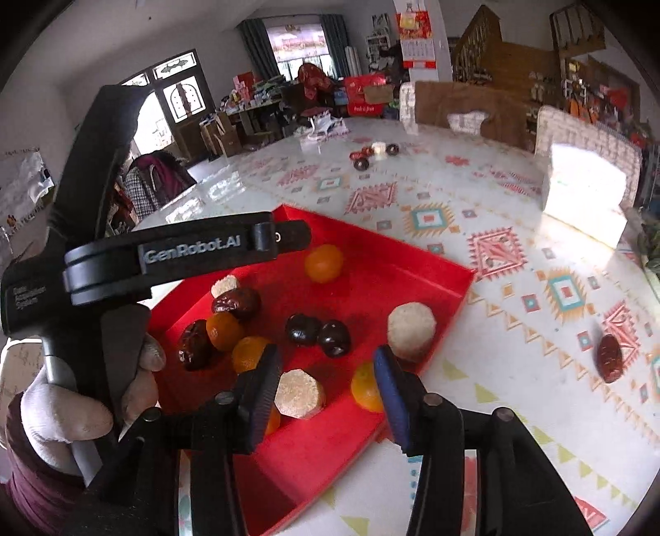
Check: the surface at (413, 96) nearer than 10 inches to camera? No
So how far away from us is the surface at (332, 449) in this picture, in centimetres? 14 centimetres
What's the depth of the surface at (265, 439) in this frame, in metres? 0.15 metres
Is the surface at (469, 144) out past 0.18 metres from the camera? Yes
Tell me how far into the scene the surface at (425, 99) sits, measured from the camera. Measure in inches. 25 inches
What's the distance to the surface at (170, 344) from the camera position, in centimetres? 22 centimetres
